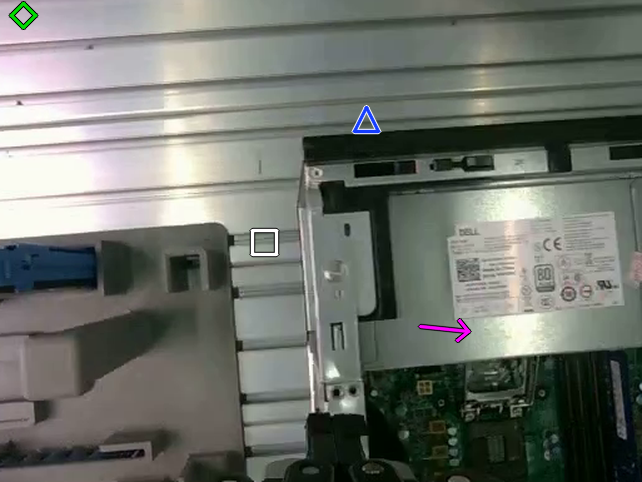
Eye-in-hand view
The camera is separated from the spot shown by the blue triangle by thirty-nine centimetres.
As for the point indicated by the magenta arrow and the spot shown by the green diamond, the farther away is the spot shown by the green diamond.
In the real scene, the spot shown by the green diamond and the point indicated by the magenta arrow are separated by forty centimetres, point to point.
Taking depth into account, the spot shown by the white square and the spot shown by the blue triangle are twelve centimetres apart.
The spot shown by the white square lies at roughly thirty-eight centimetres from the camera.
